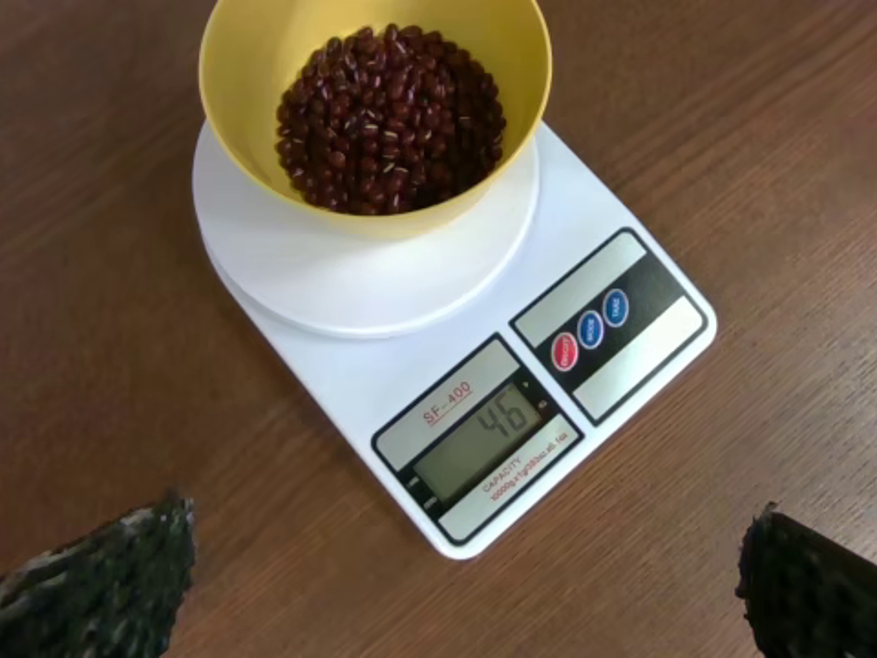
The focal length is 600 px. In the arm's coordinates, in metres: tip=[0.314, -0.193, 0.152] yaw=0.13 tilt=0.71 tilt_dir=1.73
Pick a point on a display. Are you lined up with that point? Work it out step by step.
Display: pixel (505, 424)
Where the gripper would land if it went straight down: (481, 506)
Error right in the picture ≈ 0.009 m
Error up in the picture ≈ 0.032 m
Picture right, in the arm's axes = (cos(yaw), sin(yaw)) = (cos(0.13), sin(0.13)) = (0.992, 0.130)
Picture up, in the arm's axes = (-sin(yaw), cos(yaw)) = (-0.130, 0.992)
Move = error right × picture right + error up × picture up = 0.009 × (0.992, 0.130) + 0.032 × (-0.130, 0.992) = (0.005, 0.033) m
New position = tip + move = (0.314, -0.193) + (0.005, 0.033) = (0.319, -0.160) m
Length of the move = √(0.005² + 0.033²) = 0.033 m
Lined up (within 0.02 m)? 0.033 ≥ 0.02, so no
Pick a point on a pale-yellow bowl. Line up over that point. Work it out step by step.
Pale-yellow bowl: pixel (240, 110)
Where the gripper would land if it went straight down: (481, 506)
Error right in the picture ≈ -0.090 m
Error up in the picture ≈ 0.140 m
Picture right, in the arm's axes = (cos(yaw), sin(yaw)) = (cos(0.13), sin(0.13)) = (0.992, 0.130)
Picture up, in the arm's axes = (-sin(yaw), cos(yaw)) = (-0.130, 0.992)
Move = error right × picture right + error up × picture up = -0.090 × (0.992, 0.130) + 0.140 × (-0.130, 0.992) = (-0.107, 0.127) m
New position = tip + move = (0.314, -0.193) + (-0.107, 0.127) = (0.207, -0.066) m
Length of the move = √((-0.107)² + 0.127²) = 0.166 m
Lined up before the move (within 0.02 m)? 0.166 ≥ 0.02, so no
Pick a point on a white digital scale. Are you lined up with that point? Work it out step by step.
White digital scale: pixel (349, 291)
Where the gripper would land if it went straight down: (481, 506)
Error right in the picture ≈ -0.052 m
Error up in the picture ≈ 0.081 m
Picture right, in the arm's axes = (cos(yaw), sin(yaw)) = (cos(0.13), sin(0.13)) = (0.992, 0.130)
Picture up, in the arm's axes = (-sin(yaw), cos(yaw)) = (-0.130, 0.992)
Move = error right × picture right + error up × picture up = -0.052 × (0.992, 0.130) + 0.081 × (-0.130, 0.992) = (-0.062, 0.074) m
New position = tip + move = (0.314, -0.193) + (-0.062, 0.074) = (0.252, -0.119) m
Length of the move = √((-0.062)² + 0.074²) = 0.097 m
Lined up (within 0.02 m)? 0.097 ≥ 0.02, so no
